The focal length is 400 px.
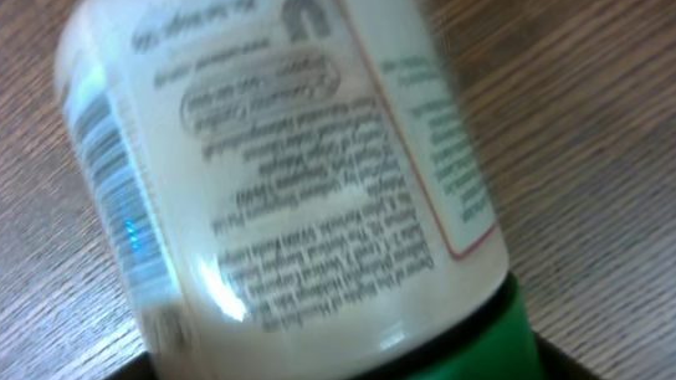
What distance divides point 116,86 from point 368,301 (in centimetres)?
5.2

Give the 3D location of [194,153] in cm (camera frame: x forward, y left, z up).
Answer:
(6.2, 2.2, 0.6)

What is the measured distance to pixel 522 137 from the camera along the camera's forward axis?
10.8cm

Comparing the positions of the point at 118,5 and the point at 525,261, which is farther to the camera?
the point at 525,261

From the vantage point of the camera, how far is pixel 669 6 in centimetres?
10.1

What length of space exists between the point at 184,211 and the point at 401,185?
0.034 metres

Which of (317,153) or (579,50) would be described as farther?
(579,50)

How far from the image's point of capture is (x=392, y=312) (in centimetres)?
6.0

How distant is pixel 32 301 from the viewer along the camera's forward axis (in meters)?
0.133

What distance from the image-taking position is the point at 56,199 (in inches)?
5.17

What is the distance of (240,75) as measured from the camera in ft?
0.207

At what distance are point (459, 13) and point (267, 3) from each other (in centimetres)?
6.6

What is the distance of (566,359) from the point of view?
0.234ft

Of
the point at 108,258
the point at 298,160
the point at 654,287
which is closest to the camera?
the point at 298,160

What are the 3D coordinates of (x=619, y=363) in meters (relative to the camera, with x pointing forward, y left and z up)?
(0.104, -0.077, -0.047)

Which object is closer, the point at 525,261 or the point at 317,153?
the point at 317,153

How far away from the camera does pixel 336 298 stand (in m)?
0.060

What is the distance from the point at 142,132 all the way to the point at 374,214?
38mm

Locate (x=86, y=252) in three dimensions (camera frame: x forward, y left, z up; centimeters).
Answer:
(13.0, 7.9, -2.0)

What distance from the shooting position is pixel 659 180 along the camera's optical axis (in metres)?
0.102

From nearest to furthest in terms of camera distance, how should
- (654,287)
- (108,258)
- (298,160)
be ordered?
1. (298,160)
2. (654,287)
3. (108,258)

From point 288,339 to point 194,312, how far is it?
15 millimetres

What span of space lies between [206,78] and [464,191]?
0.046 metres
